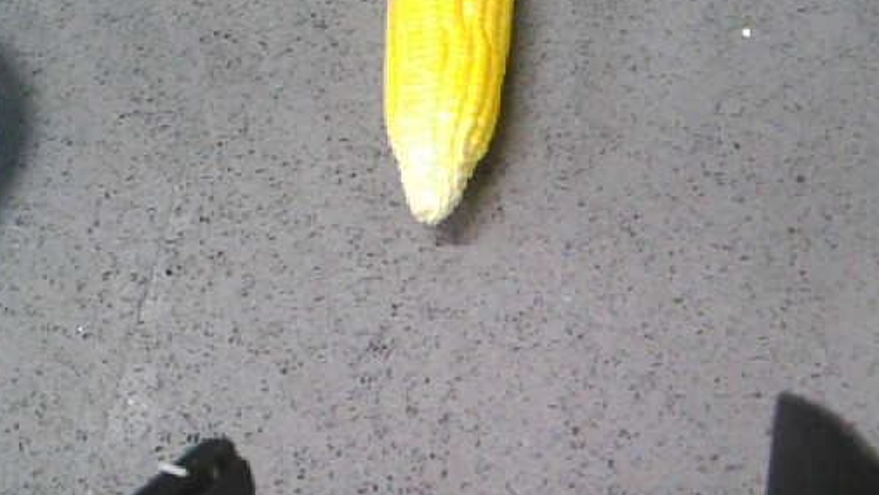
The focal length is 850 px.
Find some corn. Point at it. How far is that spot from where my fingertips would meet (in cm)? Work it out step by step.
Where the fingertips would meet: pixel (522, 494), depth ≈ 11.7 cm
Corn: pixel (449, 11), depth ≈ 31.7 cm
Forward = object depth - fingertip depth = 31.7 - 11.7 = 20.0 cm
Right of the fingertips ≈ -2.2 cm
Down from the fingertips ≈ -12.4 cm
Distance = √(forward² + right² + down²) = √(20.0² + (-2.2)² + (-12.4)²) = 23.6 cm
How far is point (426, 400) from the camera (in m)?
0.277
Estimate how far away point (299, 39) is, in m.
0.373
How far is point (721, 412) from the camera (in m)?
0.273
